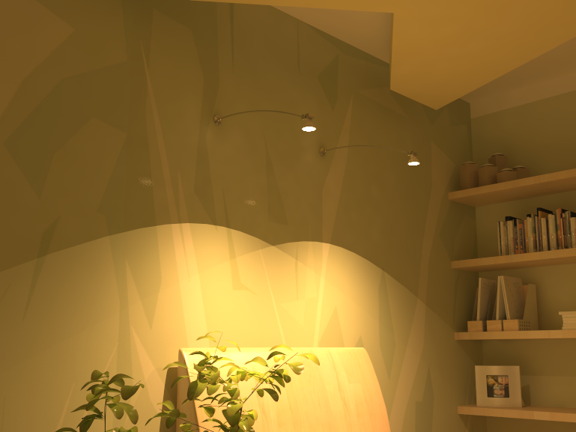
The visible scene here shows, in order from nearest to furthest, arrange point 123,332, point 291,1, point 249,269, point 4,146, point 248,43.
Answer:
point 4,146
point 123,332
point 291,1
point 249,269
point 248,43

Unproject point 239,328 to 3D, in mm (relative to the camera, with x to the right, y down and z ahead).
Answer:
(-191, 441, 2601)

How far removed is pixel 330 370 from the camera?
2.78 m

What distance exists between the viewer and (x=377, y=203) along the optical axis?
335 cm

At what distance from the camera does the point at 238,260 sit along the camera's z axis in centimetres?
265

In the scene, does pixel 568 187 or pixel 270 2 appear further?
pixel 568 187

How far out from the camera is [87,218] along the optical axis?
221cm

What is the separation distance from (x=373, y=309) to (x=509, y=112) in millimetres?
1593

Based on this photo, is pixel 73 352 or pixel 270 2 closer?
pixel 73 352

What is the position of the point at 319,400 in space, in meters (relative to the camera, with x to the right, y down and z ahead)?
(0.13, 0.74, 2.64)

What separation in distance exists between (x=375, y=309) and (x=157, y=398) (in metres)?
1.28

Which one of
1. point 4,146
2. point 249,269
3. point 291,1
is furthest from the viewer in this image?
point 249,269

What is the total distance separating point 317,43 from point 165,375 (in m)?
1.72

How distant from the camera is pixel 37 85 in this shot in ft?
7.09

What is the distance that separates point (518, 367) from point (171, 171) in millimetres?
2197

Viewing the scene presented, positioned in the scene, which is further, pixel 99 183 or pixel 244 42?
pixel 244 42

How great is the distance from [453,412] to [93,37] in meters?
2.61

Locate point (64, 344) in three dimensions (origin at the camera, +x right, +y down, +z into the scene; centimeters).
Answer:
(-70, 40, 210)

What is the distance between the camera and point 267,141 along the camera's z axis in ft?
9.38

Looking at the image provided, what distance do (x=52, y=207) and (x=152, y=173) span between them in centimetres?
41

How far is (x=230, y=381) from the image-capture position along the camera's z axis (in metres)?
2.01

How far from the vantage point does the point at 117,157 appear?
7.64 ft

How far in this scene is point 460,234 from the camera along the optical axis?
3.86m
